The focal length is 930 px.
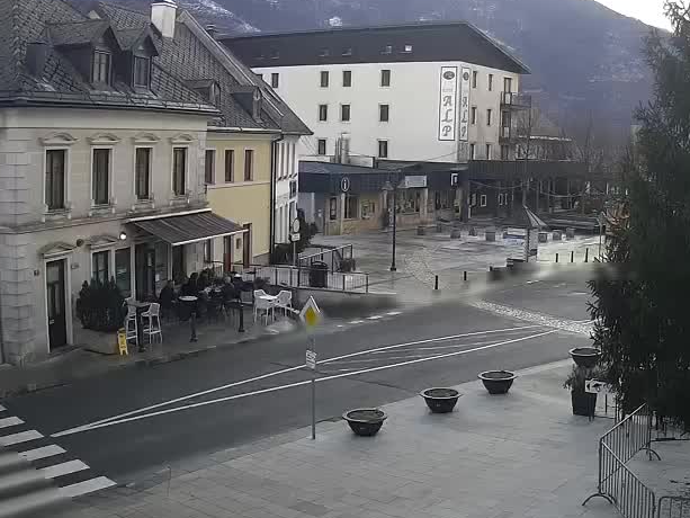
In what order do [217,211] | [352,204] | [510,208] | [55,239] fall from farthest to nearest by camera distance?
[510,208]
[352,204]
[217,211]
[55,239]

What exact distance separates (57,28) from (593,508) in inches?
829

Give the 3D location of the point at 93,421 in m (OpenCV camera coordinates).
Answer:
(-5.24, 3.43, 20.44)

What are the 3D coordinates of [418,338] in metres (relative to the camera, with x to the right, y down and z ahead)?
(2.35, 2.52, 29.51)

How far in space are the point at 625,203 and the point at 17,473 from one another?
11.6 m

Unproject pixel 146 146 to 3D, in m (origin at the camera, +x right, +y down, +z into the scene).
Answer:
(-6.10, -3.50, 29.82)

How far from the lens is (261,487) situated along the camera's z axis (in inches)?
629

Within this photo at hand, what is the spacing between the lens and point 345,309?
3428 cm

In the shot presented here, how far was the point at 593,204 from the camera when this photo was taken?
7137 centimetres

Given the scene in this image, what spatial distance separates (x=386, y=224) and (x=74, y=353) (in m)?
37.4

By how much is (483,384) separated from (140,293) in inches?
493

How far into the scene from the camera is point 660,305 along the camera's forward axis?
1182cm

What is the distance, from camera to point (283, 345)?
28197 millimetres

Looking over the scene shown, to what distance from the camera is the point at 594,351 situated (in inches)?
860

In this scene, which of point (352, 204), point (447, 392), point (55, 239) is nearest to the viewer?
point (447, 392)

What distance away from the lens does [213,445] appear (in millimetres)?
18640

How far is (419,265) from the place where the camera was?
45.4 m

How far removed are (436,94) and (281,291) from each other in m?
38.1

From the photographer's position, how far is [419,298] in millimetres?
36618

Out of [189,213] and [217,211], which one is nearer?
[189,213]

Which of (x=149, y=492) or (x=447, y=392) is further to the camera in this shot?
(x=447, y=392)

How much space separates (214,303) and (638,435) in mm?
16981
